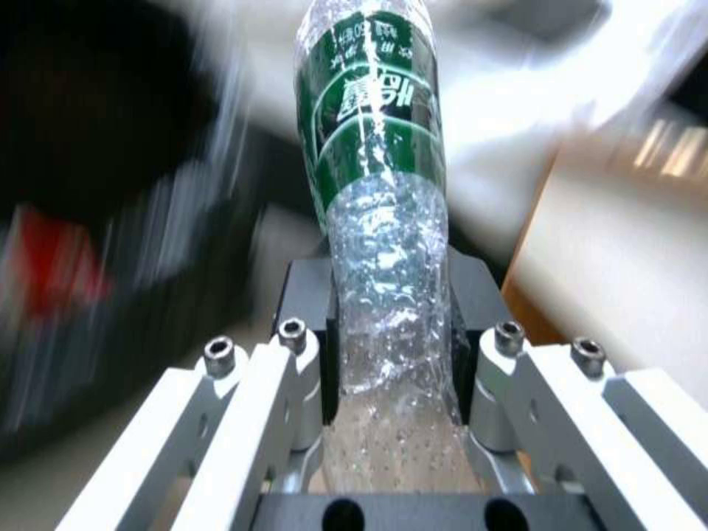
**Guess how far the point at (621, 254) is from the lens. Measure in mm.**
About 380 mm.

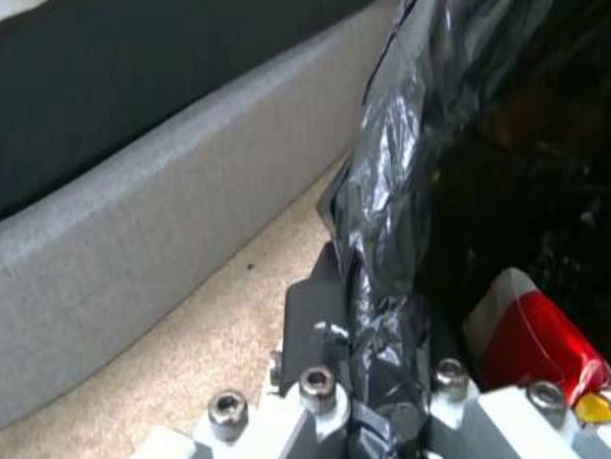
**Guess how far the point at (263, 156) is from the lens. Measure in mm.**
About 596 mm.

